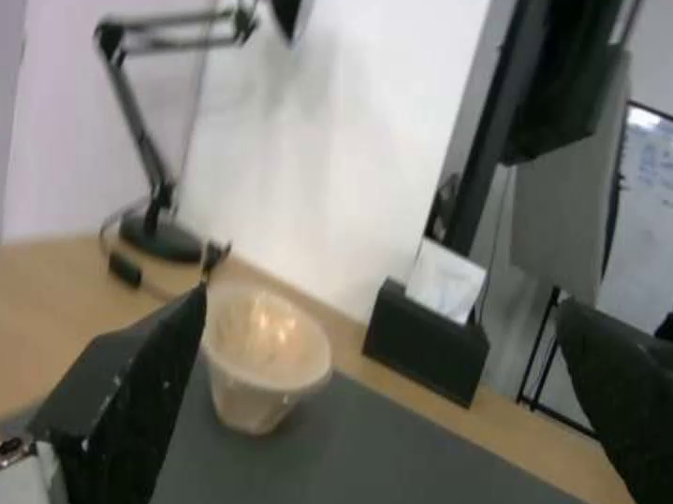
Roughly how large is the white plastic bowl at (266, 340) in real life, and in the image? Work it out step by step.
Physical size: about 16.9 cm
Endpoints: (266, 291), (266, 432)
Size in the image = 432 - 291 = 141 px
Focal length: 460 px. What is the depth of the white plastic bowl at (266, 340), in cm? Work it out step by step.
Depth = focal length * physical size / size in the image = 460 * 16.9 / 141 = 55.1 cm
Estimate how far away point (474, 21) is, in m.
0.842
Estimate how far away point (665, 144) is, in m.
2.384
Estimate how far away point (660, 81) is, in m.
2.449
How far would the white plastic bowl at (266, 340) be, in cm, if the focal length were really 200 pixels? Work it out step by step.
Depth = focal length * physical size / size in the image = 200 * 16.9 / 141 = 24.0 cm
